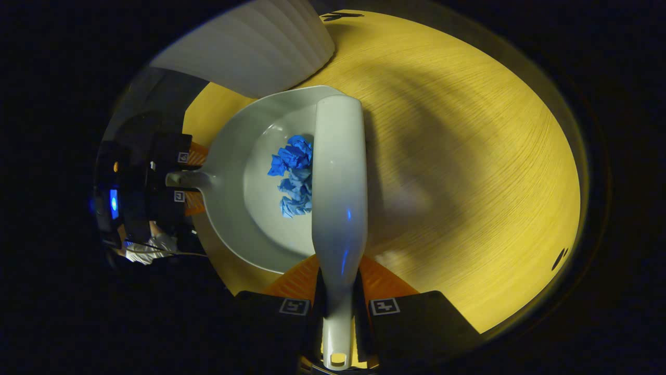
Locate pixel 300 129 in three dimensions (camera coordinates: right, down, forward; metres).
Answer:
(-0.034, -0.071, 0.156)

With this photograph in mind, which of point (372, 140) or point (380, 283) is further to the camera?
point (372, 140)

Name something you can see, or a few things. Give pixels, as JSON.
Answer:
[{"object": "broom", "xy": [337, 172]}]

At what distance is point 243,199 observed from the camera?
0.617ft

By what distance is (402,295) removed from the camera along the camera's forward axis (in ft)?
0.240

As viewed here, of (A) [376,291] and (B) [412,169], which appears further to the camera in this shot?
(B) [412,169]

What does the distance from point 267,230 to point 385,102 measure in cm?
19.8

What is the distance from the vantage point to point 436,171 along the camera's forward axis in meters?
0.118

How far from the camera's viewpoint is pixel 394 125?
0.126 metres

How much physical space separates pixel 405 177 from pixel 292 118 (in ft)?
0.433

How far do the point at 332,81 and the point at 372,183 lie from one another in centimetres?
13.3

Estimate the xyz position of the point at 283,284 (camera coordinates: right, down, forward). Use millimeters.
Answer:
(-32, 67, 87)

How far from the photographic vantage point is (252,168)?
183mm

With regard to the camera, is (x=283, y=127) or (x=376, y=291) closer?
(x=376, y=291)

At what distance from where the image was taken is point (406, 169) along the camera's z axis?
5.00 inches

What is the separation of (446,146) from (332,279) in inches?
5.71

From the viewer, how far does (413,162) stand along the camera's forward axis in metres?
0.124

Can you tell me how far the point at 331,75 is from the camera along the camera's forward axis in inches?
5.64
